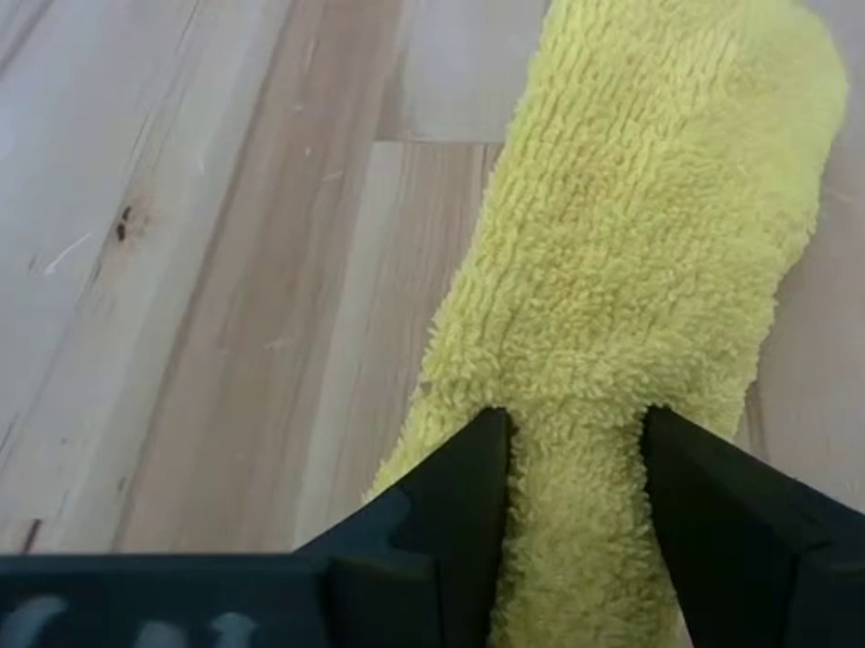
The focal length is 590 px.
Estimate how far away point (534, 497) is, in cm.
9.7
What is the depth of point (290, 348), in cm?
12.6
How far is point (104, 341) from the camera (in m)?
0.126
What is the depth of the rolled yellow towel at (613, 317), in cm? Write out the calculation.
Real size ≈ 5.8 cm
Opposite edges: (459, 269), (756, 363)
Size in the image = √((756 − 459)² + (363 − 269)²) = 312 px
Distance from the camera = focal length × real size / size in the image = 590 × 5.8 / 312 = 11.0 cm
